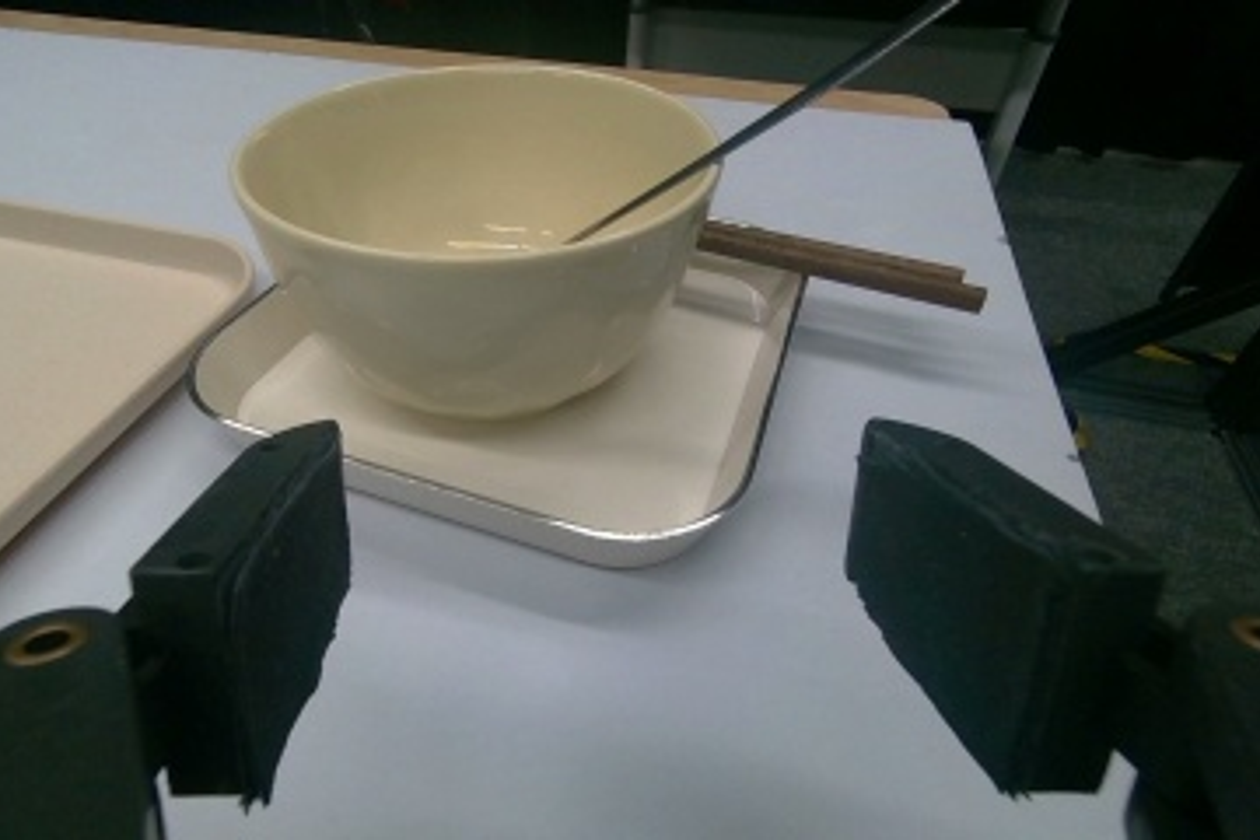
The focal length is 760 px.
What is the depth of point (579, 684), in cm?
15.6
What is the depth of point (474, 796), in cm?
14.0
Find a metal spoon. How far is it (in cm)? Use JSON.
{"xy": [775, 113], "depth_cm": 17.2}
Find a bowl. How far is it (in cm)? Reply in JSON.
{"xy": [421, 183], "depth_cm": 24.1}
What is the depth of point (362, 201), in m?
0.230
